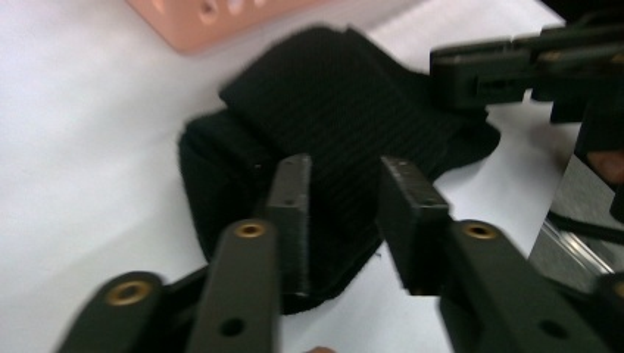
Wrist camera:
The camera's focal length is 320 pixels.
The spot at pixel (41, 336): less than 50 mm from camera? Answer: no
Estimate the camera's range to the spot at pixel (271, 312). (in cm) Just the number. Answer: 5.1
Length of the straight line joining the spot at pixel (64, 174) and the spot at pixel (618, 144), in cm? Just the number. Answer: 23.7
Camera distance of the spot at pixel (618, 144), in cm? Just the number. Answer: 15.1
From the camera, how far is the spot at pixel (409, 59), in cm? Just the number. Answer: 20.4
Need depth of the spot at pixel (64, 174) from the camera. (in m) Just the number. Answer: 0.110
